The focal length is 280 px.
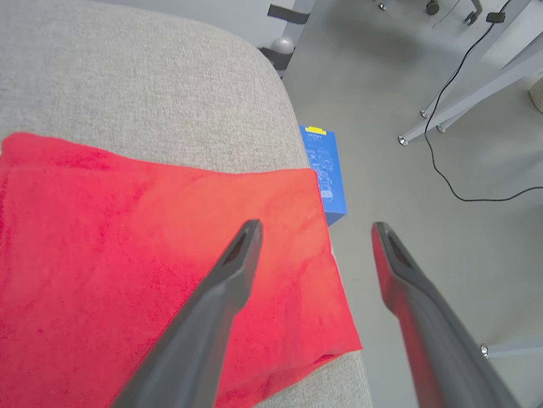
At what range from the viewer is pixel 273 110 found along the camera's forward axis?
0.313 m

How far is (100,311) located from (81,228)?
0.053m

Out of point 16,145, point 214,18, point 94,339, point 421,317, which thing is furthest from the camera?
point 214,18

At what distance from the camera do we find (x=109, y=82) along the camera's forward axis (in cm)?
24.1

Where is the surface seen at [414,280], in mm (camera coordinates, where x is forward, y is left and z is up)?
(75, -41, -22)

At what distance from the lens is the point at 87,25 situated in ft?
0.867

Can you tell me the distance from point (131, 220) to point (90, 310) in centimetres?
5.9

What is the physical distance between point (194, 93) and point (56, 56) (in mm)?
107

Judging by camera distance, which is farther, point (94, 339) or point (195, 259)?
point (195, 259)

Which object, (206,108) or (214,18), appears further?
(214,18)

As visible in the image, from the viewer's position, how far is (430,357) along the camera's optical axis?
58mm

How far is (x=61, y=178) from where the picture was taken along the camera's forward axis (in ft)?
0.632

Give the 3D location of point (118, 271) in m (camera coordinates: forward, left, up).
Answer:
(0.185, 0.095, -0.042)

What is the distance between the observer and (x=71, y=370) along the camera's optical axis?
15.7 centimetres

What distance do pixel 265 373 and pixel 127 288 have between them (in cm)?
10.7

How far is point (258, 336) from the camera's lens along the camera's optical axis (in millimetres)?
199

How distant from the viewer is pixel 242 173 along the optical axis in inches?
10.11

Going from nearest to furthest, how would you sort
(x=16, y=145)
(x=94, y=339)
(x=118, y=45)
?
(x=94, y=339) < (x=16, y=145) < (x=118, y=45)

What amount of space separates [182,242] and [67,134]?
111 millimetres

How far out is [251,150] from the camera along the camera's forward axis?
273 millimetres

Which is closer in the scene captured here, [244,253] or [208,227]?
[244,253]

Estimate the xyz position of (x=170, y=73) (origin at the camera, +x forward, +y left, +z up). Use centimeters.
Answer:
(27.1, 9.4, 12.2)

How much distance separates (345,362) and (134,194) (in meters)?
0.203
